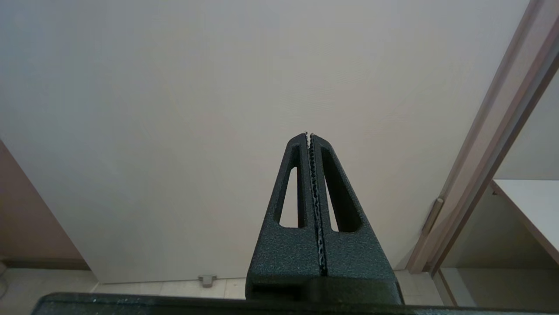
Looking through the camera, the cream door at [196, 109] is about 50.5 cm away.
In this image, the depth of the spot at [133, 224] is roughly 68.6 cm.
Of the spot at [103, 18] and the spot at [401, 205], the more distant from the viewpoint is the spot at [401, 205].
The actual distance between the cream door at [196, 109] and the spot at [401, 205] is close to 50.5 cm.
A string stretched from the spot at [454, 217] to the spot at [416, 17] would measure 47.2 cm.
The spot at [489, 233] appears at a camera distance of 66.9 cm.
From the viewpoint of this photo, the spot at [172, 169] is 58.6 cm away.
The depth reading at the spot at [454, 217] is 65.9 cm.
